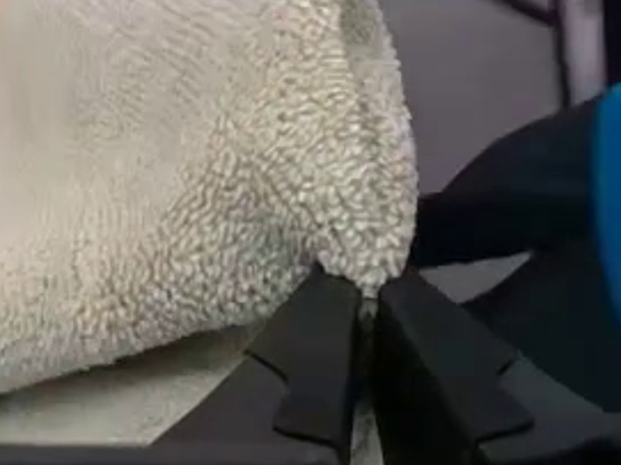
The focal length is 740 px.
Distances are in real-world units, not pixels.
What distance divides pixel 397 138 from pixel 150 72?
4.9 cm

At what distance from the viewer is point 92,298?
0.122 metres

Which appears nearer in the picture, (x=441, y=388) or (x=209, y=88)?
(x=441, y=388)

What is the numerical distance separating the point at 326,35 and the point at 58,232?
6.2cm

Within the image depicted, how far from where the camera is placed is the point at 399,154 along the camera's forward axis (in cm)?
10.7

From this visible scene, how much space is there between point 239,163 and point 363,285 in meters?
0.027

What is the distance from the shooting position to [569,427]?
0.063 metres

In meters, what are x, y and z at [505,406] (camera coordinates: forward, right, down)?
(0.067, 0.017, 0.015)

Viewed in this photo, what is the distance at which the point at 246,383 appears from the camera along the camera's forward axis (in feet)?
0.229

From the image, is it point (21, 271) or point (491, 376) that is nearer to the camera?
point (491, 376)

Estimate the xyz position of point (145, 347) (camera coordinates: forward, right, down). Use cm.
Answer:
(12.3, -2.7, 1.9)

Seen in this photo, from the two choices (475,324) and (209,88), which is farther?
(209,88)

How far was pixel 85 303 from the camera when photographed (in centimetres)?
12.3

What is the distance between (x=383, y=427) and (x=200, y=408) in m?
0.033

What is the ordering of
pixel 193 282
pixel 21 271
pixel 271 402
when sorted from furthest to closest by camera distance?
pixel 21 271, pixel 193 282, pixel 271 402

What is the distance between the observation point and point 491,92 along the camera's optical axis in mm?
2051

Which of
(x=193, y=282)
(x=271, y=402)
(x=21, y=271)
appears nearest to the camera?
(x=271, y=402)

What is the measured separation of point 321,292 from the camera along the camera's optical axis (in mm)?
92

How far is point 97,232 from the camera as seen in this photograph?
127 millimetres

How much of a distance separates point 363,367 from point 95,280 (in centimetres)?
5.2

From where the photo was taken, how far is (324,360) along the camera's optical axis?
0.074m

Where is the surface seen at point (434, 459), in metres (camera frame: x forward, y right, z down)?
(0.072, 0.012, 0.021)

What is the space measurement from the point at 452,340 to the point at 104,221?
71 mm
